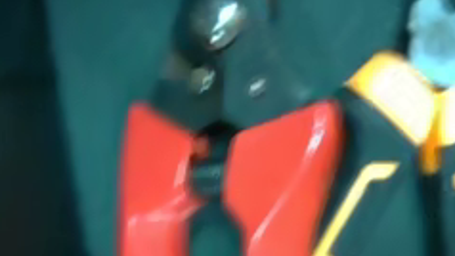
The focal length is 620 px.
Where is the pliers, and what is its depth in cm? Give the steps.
Location: (232, 140)
Opposite edges: (122, 164), (333, 170)
Size in pixels = sqrt((333 - 122)**2 + (170 - 164)**2) = 211 px
Real size ~ 4.7 cm
Distance = focal length * real size / size in pixels = 620 * 4.7 / 211 = 13.8 cm
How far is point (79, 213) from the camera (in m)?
0.152
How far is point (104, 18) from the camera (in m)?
0.147
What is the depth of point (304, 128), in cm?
12.6
